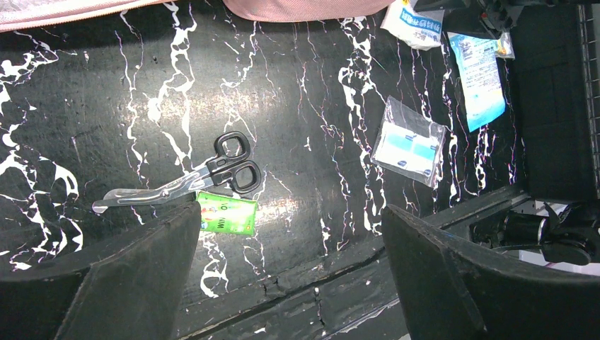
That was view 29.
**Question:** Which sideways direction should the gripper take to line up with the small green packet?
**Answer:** Left.

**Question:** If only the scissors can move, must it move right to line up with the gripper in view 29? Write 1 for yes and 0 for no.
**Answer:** 1

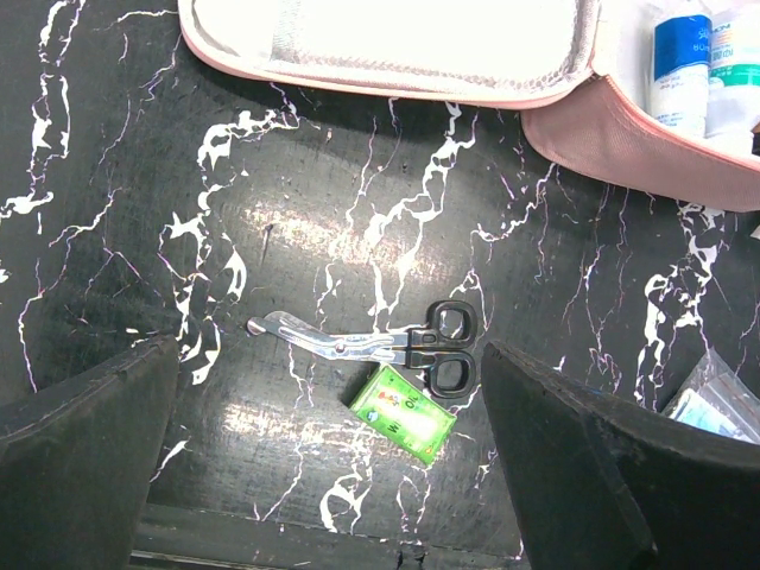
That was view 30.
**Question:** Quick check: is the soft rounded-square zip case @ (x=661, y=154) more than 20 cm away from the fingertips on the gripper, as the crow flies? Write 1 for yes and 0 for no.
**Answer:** 1

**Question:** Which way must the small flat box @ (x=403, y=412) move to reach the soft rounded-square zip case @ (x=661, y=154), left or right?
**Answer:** Right.

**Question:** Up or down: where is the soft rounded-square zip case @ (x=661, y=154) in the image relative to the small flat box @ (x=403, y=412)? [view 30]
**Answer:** Up.

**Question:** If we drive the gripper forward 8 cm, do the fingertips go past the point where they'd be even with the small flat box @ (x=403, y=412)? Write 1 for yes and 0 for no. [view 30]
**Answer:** 1

